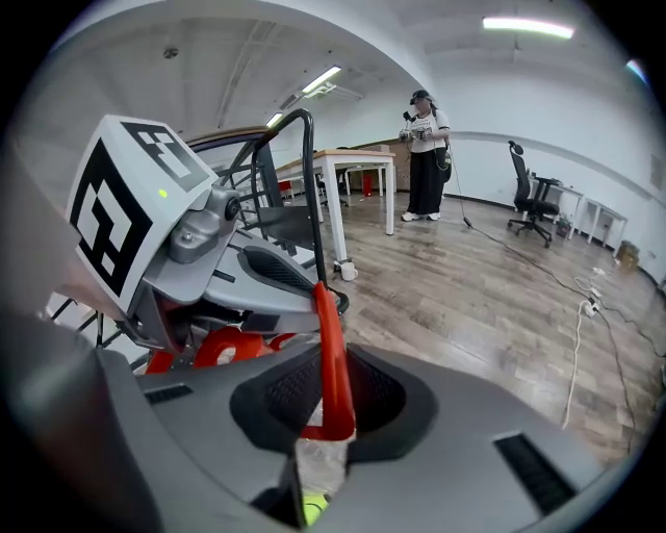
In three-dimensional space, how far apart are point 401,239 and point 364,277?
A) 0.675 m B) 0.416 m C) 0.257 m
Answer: A) 0.675 m
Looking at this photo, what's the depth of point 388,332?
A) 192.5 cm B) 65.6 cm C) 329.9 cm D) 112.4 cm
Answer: B) 65.6 cm
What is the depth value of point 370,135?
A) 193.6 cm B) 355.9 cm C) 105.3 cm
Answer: B) 355.9 cm
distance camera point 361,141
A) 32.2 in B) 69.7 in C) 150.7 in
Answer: C) 150.7 in
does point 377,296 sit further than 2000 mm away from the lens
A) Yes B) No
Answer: B) No
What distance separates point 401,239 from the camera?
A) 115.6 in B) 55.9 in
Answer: B) 55.9 in
